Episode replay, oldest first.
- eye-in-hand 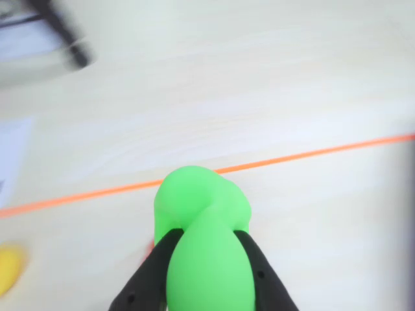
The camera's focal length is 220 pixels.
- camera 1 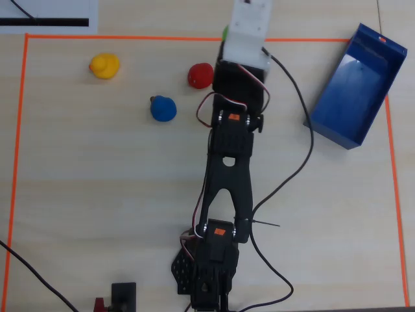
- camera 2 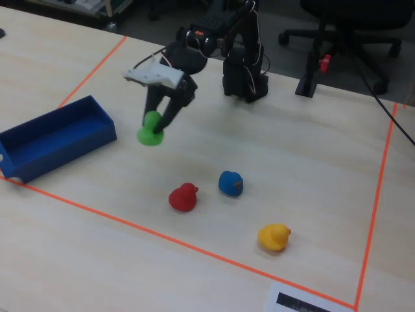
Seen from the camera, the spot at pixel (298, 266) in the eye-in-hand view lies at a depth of 24 centimeters.
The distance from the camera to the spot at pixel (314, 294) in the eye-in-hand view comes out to 22 centimeters.
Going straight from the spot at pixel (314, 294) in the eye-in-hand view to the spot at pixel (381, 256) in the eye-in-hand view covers 8 centimeters.
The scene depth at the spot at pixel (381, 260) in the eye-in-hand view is 23 centimeters.
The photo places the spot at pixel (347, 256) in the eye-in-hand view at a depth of 23 centimeters.
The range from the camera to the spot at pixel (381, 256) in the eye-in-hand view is 23 centimeters.
